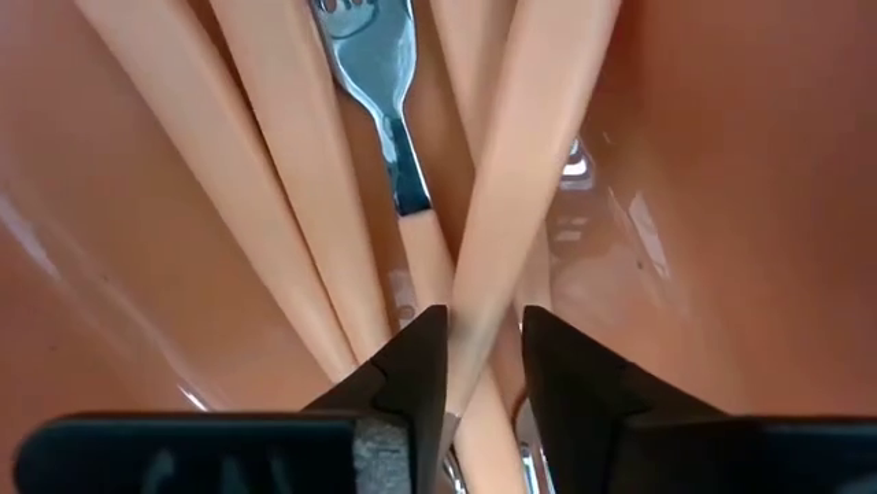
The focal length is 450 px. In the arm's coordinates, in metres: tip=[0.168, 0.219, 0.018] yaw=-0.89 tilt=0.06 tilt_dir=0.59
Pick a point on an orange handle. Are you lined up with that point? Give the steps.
Orange handle: at (478, 323)
Where the gripper would land: (486, 321)
Gap right in the image ~ -0.001 m
Gap up in the image ~ 0.000 m
Image right, in the arm's axes = (cos(yaw), sin(yaw)) = (cos(-0.89), sin(-0.89)) = (0.629, -0.777)
Image up, in the arm's axes = (-sin(yaw), cos(yaw)) = (0.777, 0.629)
Move = gap right * image right + gap up * image up = -0.001 * (0.629, -0.777) + 0.000 * (0.777, 0.629) = (-0.001, 0.001) m
Goal = tip + move = (0.168, 0.219) + (-0.001, 0.001) = (0.167, 0.220) m
Distance to move = sqrt((-0.001)**2 + 0.001**2) = 0.001 m
Lined up (within 0.02 m)? 0.001 < 0.02, so yes
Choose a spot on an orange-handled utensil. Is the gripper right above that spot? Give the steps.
Orange-handled utensil: at (528, 179)
Where the gripper would land: (486, 321)
Gap right in the image ~ 0.008 m
Gap up in the image ~ 0.036 m
Image right, in the arm's axes = (cos(yaw), sin(yaw)) = (cos(-0.89), sin(-0.89)) = (0.629, -0.777)
Image up, in the arm's axes = (-sin(yaw), cos(yaw)) = (0.777, 0.629)
Move = gap right * image right + gap up * image up = 0.008 * (0.629, -0.777) + 0.036 * (0.777, 0.629) = (0.033, 0.016) m
Goal = tip + move = (0.168, 0.219) + (0.033, 0.016) = (0.201, 0.235) m
Distance to move = sqrt(0.033**2 + 0.016**2) = 0.037 m
Lined up (within 0.02 m)? 0.037 >= 0.02, so no
